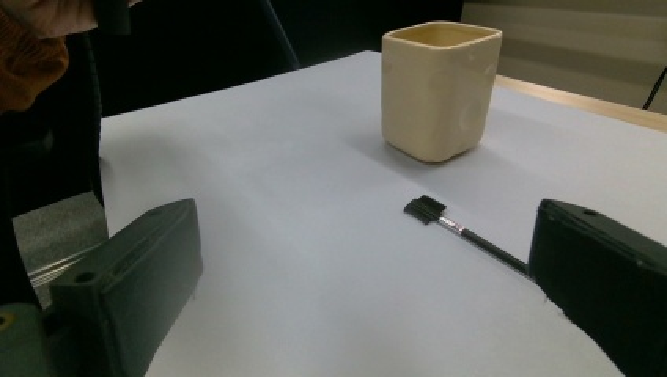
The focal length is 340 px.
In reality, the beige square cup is 9.5 centimeters wide.
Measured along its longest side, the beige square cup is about 13.7 centimeters.
